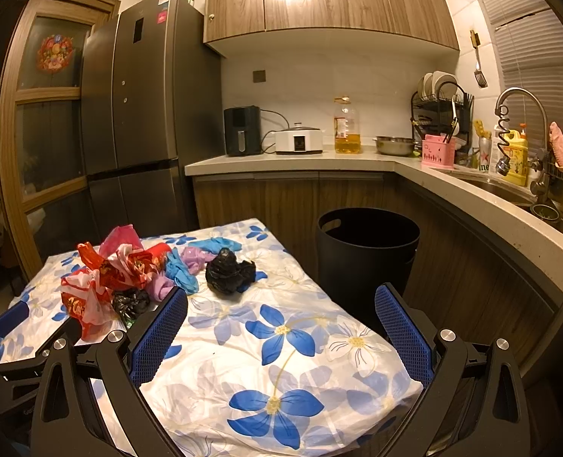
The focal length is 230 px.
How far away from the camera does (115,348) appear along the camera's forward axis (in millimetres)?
57

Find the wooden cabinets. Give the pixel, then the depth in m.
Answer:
[284,203], 1.044 m

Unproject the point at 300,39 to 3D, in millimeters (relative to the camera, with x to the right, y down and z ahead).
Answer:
(112, -1105, 1013)

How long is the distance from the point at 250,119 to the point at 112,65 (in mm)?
888

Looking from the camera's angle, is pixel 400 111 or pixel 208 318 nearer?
pixel 208 318

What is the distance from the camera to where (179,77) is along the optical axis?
2.775 feet

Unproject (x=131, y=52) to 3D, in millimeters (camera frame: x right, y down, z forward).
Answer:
(-734, -851, 692)

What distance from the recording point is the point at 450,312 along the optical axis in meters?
0.45

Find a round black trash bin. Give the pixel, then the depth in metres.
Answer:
(366,248), 0.363 metres

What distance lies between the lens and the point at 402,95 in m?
1.21

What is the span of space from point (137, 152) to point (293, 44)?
1105 millimetres

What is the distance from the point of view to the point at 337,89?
1.27 metres

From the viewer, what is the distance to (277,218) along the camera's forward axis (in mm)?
1077

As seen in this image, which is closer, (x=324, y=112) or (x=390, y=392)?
(x=390, y=392)

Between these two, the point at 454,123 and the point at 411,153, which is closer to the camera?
the point at 454,123

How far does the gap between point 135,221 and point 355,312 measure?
1.13 meters

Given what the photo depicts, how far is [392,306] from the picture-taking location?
3.59 inches

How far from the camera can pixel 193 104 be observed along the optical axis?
1.03 metres

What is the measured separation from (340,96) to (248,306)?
1419mm
